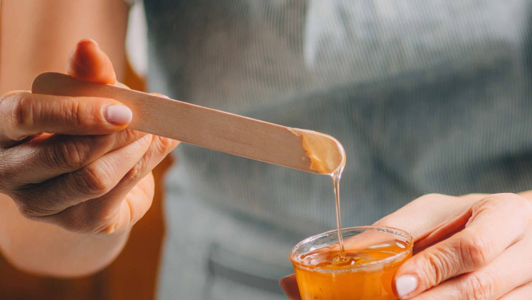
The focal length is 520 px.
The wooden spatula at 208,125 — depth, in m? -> About 0.233 m.
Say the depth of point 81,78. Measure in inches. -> About 9.2 in.
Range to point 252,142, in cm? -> About 23.2 cm.
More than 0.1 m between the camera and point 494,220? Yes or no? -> Yes.
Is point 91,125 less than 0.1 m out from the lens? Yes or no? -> No.
